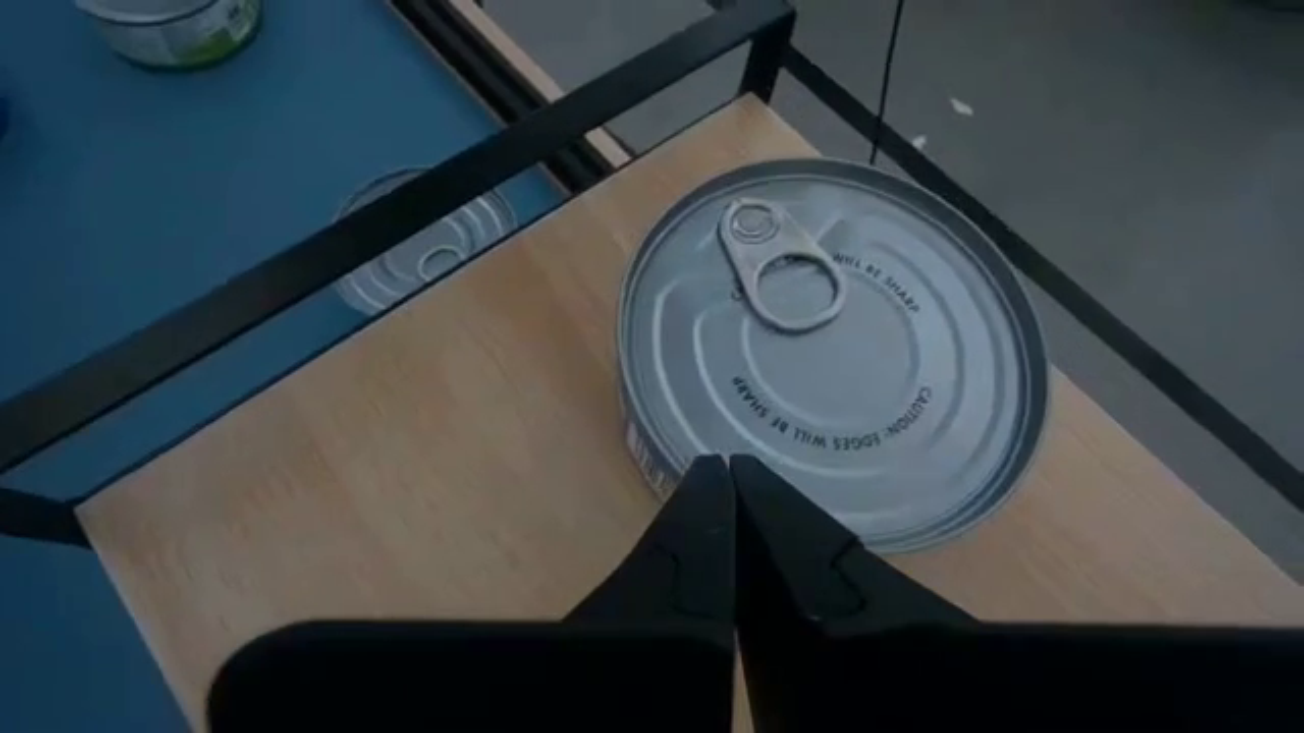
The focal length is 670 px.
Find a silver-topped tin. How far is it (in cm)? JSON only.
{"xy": [830, 334], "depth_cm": 13.1}
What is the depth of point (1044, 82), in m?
1.632
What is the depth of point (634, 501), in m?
0.147
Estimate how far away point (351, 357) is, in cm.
15.6
